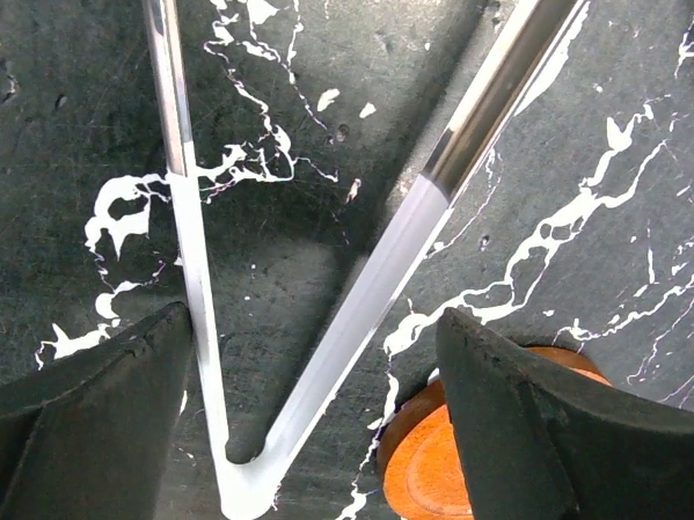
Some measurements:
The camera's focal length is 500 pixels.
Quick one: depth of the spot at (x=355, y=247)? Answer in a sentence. It's about 6.3 inches away.
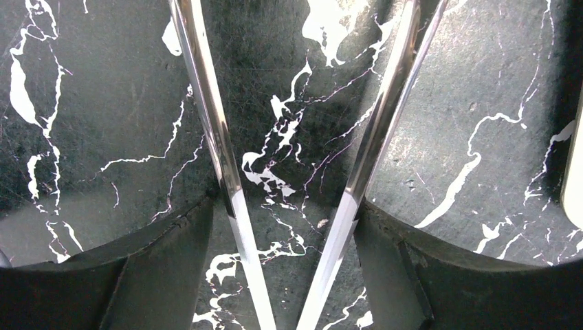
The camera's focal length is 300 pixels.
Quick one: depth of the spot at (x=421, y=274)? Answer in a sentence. It's about 3.0 inches away.
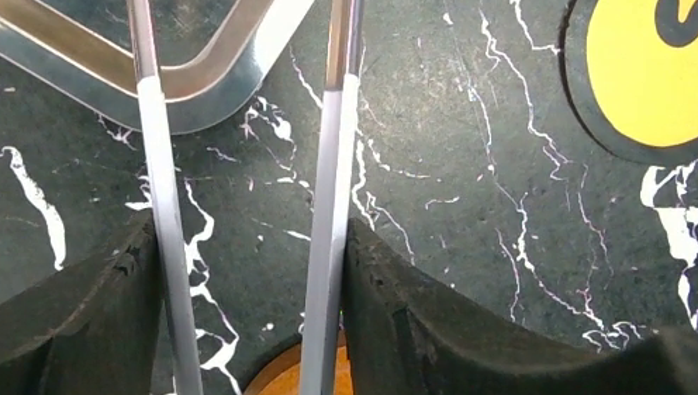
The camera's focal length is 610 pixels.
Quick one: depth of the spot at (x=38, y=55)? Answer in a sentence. It's about 7.1 inches away.
